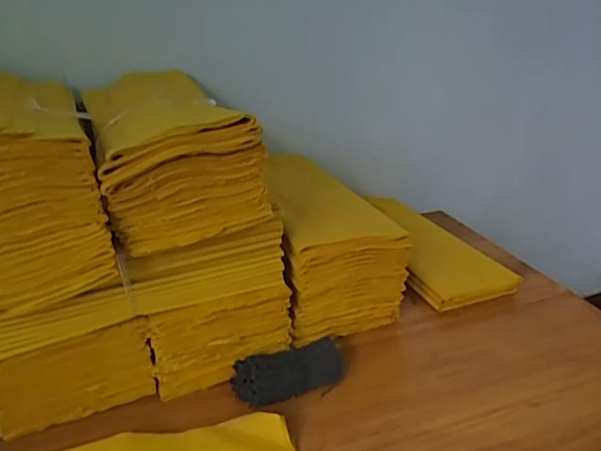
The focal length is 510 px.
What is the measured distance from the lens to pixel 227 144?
429mm

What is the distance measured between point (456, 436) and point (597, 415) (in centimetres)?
13.2

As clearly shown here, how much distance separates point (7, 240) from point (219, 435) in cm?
23.9

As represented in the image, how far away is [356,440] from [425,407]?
0.079m

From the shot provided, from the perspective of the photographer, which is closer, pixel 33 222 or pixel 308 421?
pixel 33 222

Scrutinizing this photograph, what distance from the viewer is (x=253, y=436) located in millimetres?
445

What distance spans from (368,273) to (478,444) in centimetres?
19.8

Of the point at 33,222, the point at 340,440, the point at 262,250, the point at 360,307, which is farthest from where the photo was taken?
the point at 360,307

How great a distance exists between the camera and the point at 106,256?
1.366ft

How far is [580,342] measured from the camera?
56.3 cm

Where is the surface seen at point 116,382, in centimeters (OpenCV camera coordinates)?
(-17.9, 15.3, 49.9)

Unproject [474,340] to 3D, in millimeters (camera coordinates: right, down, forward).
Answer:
(196, 130, 576)

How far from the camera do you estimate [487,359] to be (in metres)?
0.548

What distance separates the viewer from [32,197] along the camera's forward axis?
1.267 ft

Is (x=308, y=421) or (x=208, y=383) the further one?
(x=208, y=383)

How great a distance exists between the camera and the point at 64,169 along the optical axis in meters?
0.392

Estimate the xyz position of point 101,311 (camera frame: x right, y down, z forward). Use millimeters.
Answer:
(-184, 80, 473)

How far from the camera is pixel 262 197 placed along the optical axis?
473mm

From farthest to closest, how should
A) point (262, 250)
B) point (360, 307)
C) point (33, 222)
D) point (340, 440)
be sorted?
point (360, 307), point (262, 250), point (340, 440), point (33, 222)

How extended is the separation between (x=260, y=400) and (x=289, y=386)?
1.19 inches

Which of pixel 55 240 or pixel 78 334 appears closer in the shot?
pixel 55 240

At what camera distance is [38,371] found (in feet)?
1.526

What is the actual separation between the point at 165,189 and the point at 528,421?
0.382 m
